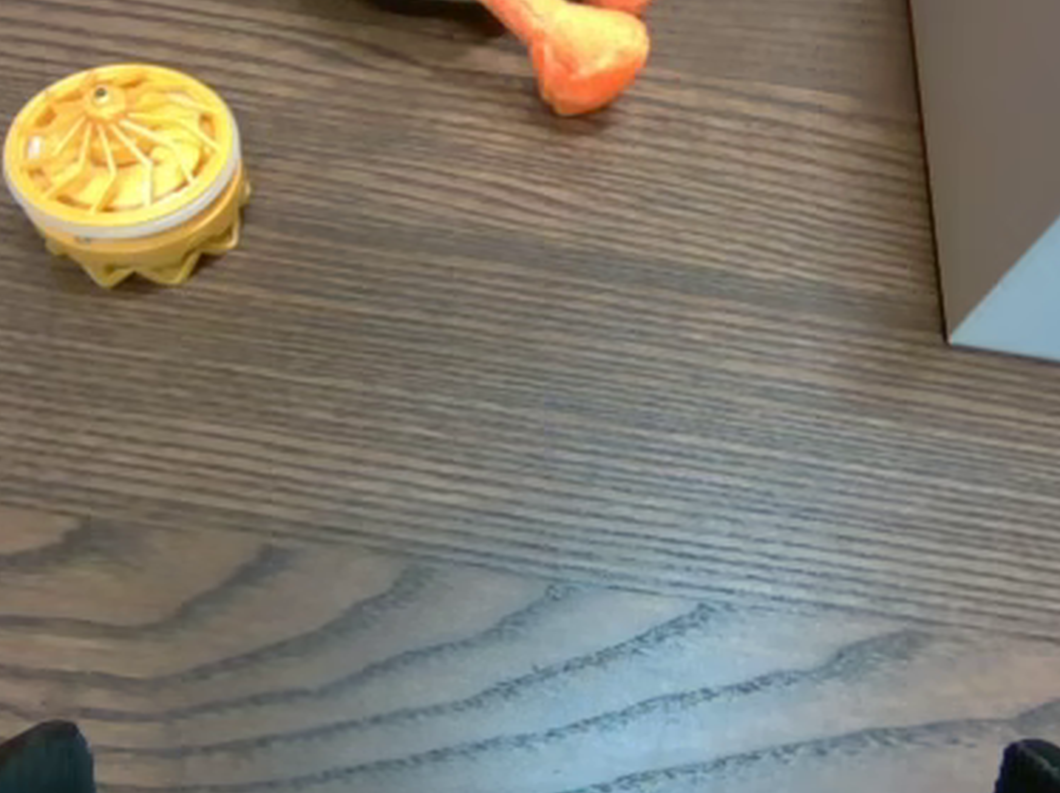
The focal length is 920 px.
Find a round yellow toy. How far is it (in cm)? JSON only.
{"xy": [126, 174], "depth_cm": 20.2}
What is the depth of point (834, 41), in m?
0.288
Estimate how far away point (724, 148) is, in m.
0.262
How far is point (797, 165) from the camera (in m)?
0.262
